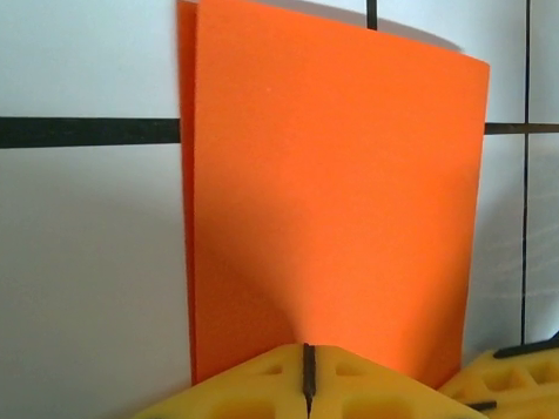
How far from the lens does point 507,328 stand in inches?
6.39

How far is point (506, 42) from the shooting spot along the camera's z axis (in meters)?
0.14

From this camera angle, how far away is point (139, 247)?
68mm

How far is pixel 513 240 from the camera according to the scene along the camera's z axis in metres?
0.16

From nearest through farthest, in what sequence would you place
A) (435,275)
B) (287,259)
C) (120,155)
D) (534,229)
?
(120,155) < (287,259) < (435,275) < (534,229)

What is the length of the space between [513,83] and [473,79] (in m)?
0.04

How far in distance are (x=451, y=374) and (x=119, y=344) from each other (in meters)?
0.10

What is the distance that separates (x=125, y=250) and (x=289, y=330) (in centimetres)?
3.6

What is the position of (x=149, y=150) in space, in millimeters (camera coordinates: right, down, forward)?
(-19, -8, 67)

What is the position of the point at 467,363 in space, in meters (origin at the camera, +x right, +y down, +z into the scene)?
(0.059, 0.048, 0.143)

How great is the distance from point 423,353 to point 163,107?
3.69 inches

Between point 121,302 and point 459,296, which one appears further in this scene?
point 459,296

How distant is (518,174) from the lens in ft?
0.51

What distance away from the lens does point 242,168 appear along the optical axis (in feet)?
0.25

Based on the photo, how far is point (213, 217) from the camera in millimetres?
75

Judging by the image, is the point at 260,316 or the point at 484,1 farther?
the point at 484,1

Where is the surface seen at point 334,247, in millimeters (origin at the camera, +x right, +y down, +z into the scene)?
(11, 8, 94)

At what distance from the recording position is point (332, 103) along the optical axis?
0.290ft

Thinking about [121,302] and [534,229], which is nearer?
[121,302]

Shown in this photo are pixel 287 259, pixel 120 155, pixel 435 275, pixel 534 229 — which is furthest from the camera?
pixel 534 229

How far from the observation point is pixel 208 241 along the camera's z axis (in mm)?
75

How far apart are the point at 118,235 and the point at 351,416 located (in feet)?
0.15

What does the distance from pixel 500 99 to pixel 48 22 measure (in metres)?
0.13
